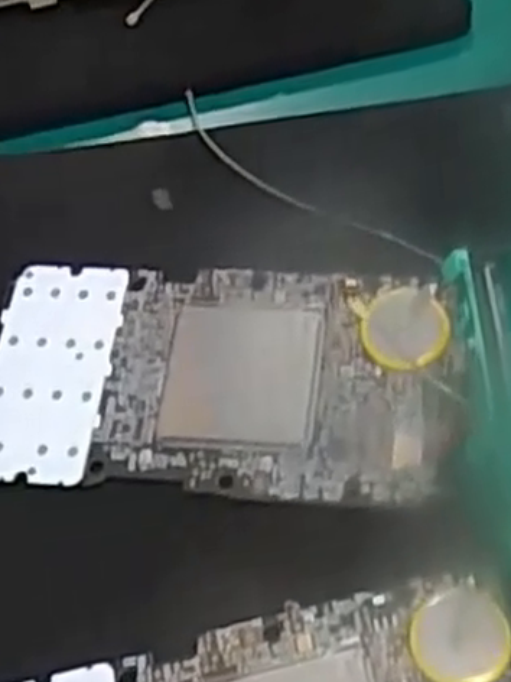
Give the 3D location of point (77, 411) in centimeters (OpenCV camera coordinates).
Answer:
(-4.8, 1.9, 28.5)

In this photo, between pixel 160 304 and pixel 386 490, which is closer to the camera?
pixel 386 490

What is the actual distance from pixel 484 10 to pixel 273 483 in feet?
0.755

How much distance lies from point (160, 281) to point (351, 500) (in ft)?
0.288

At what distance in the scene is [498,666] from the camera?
0.778 feet

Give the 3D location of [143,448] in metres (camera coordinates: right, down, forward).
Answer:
(-0.029, 0.028, 0.276)

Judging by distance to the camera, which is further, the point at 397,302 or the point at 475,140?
the point at 475,140

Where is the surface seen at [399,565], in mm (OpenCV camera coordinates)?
(36, 56, 253)

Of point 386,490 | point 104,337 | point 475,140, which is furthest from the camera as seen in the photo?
point 475,140

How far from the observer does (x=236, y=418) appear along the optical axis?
27.4 centimetres

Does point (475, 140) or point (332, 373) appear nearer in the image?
point (332, 373)

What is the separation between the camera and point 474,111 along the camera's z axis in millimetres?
365

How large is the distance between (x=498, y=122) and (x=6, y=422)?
0.205m

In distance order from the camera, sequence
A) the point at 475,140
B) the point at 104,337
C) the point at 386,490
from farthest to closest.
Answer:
1. the point at 475,140
2. the point at 104,337
3. the point at 386,490

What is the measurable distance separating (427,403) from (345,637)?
63 mm

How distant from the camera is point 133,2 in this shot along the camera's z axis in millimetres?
381

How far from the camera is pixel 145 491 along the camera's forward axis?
0.895 feet

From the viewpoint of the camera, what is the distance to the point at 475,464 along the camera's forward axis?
10.08 inches

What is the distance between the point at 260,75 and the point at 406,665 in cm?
22.3

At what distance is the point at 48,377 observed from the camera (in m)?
0.292

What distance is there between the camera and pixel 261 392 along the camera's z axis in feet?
0.905

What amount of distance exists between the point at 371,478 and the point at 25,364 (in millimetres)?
105

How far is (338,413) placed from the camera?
27.1cm
